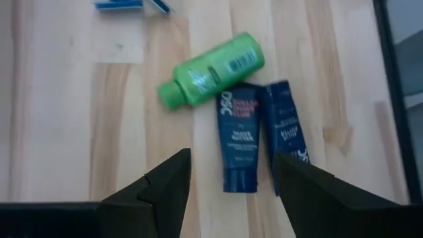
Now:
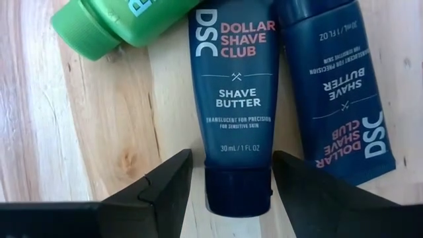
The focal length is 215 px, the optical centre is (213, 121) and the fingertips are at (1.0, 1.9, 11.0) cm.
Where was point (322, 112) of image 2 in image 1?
[279, 145]
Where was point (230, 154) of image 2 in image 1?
[237, 162]
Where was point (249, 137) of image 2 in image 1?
[248, 154]
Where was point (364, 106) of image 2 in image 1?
[298, 145]
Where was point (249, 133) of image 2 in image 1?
[247, 152]
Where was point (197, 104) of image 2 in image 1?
[221, 137]
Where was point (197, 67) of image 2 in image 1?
[221, 119]
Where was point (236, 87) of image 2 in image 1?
[241, 130]
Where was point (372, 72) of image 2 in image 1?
[300, 129]
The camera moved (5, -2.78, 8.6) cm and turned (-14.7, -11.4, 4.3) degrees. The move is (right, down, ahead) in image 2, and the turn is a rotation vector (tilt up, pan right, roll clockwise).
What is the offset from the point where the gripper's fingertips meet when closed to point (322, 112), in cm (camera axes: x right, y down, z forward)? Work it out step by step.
In image 1: (279, 145)
Lens distortion: small
With the camera's turn undone = (279, 145) rotated by (14.7, 11.4, -4.3) degrees = (330, 82)
Shift in y = 82 − 112 = -30 px
Pixels from centre = 82 − 121 = -39 px
Depth = (focal length × move down − pixels from centre × move ahead) ÷ shift = (215 × (-2.78) − (-39) × 8.6) ÷ (-30) = (-597.7 − (-335.4)) ÷ (-30) = -262.3 ÷ (-30) = 8.7 cm
Right of the camera = (x − centre x) × depth ÷ focal length = (322 − 213) × 8.7 ÷ 215 = 4.4 cm
Down from the camera = (y − centre y) × depth ÷ focal length = (112 − 121) × 8.7 ÷ 215 = -0.4 cm
Offset = (right, down, depth) − fingertips = (4.4, -0.4, 8.7) − (1.0, 1.9, 11.0) = (3.4, -2.3, -2.3) cm
Between the fingers? no
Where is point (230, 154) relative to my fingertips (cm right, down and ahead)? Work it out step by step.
In image 1: (237, 162)
Lens distortion: small
With the camera's turn undone = (237, 162) rotated by (14.7, 11.4, -4.3) degrees = (282, 103)
Shift in x = 282 − 230 = 52 px
Pixels from centre = 282 − 213 = 69 px
Depth = (focal length × move right − pixels from centre × move ahead) ÷ shift = (215 × 5 − 69 × 8.6) ÷ 52 = (1075 − 593.4) ÷ 52 = 481.6 ÷ 52 = 9.3 cm
Right of the camera = (x − centre x) × depth ÷ focal length = (230 − 213) × 9.3 ÷ 215 = 0.7 cm
Down from the camera = (y − centre y) × depth ÷ focal length = (154 − 121) × 9.3 ÷ 215 = 1.4 cm
Offset = (right, down, depth) − fingertips = (0.7, 1.4, 9.3) − (1.0, 1.9, 11.0) = (-0.3, -0.5, -1.7) cm
Between the fingers? yes
